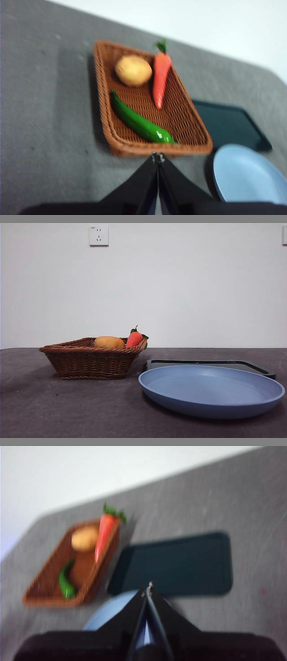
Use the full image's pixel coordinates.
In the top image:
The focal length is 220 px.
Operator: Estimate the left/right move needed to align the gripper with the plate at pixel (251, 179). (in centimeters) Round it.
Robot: 20 right
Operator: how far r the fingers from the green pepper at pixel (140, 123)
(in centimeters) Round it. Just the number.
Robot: 25
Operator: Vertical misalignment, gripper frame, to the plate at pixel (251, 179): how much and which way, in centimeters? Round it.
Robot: 21 down
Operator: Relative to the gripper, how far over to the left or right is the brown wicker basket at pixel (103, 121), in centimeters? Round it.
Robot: 8 left
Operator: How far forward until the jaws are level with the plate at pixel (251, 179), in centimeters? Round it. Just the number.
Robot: 27
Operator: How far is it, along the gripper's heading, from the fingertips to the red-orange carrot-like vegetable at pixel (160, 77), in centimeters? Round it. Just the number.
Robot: 37
